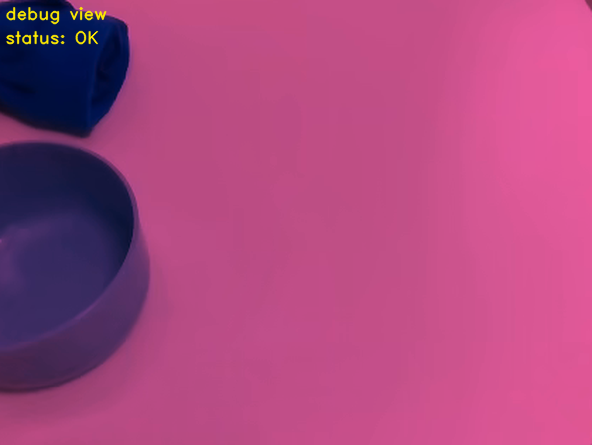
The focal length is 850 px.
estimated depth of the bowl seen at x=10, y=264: 0.43 m
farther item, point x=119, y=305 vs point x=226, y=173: point x=226, y=173
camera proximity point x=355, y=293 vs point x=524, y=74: point x=355, y=293
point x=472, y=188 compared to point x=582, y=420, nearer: point x=582, y=420
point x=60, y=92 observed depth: 0.49 m
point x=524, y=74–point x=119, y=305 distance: 0.28 m
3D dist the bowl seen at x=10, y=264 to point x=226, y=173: 0.12 m
